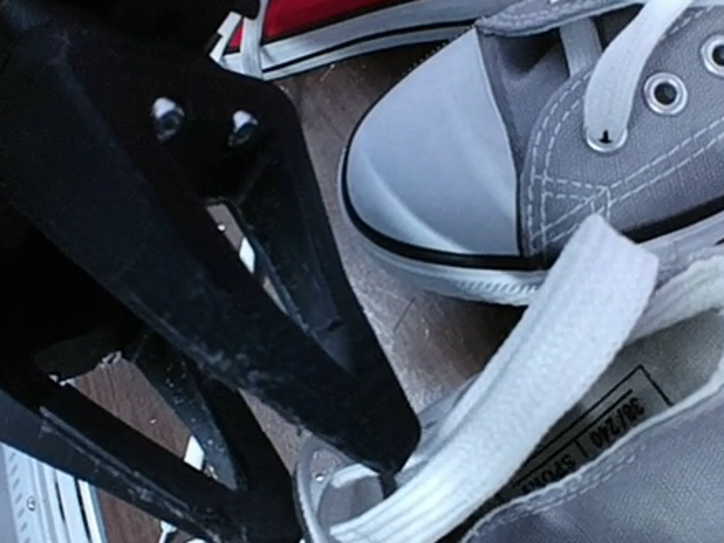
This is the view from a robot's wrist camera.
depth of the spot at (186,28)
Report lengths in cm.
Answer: Somewhere near 10.0 centimeters.
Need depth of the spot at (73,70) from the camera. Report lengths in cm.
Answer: Depth: 6.5 centimeters.
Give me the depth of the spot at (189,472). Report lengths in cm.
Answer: I'd estimate 9.2 centimeters.
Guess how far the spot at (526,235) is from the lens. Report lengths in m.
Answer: 0.122 meters, roughly.
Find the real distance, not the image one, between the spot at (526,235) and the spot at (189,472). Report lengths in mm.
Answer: They're about 85 millimeters apart.
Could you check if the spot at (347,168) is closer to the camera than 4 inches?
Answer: No
